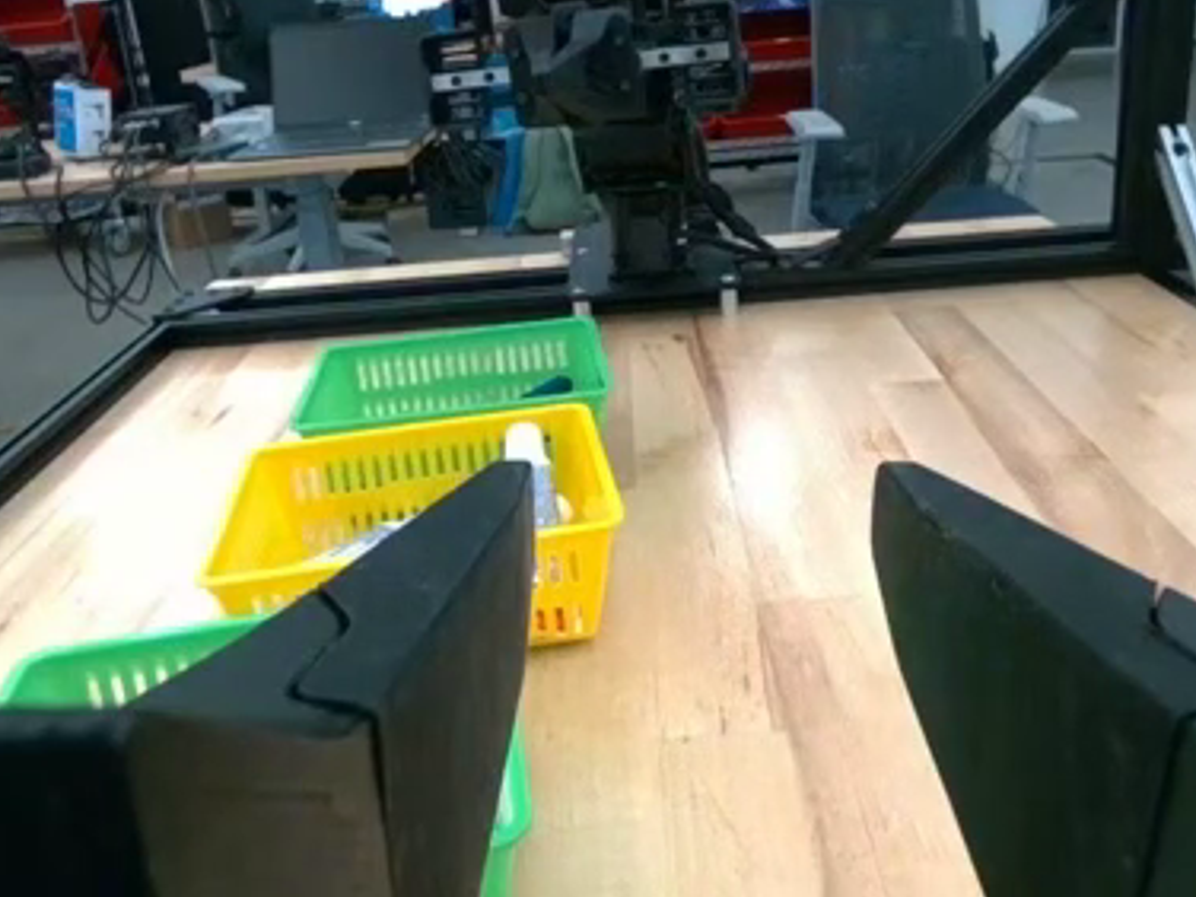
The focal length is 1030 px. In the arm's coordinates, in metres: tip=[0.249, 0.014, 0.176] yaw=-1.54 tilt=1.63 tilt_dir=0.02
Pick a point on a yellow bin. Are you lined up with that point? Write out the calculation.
Yellow bin: at (335, 485)
Where the gripper would land if it went straight down: below the image
Gap right in the image ~ -0.147 m
Gap up in the image ~ 0.324 m
Image right, in the arm's axes = (cos(yaw), sin(yaw)) = (cos(-1.54), sin(-1.54)) = (0.031, -1.000)
Image up, in the arm's axes = (-sin(yaw), cos(yaw)) = (1.000, 0.031)
Move = gap right * image right + gap up * image up = -0.147 * (0.031, -1.000) + 0.324 * (1.000, 0.031) = (0.319, 0.157) m
New position = tip + move = (0.249, 0.014) + (0.319, 0.157) = (0.568, 0.171) m
Distance to move = sqrt(0.319**2 + 0.157**2) = 0.356 m
Lined up (within 0.02 m)? 0.356 >= 0.02, so no
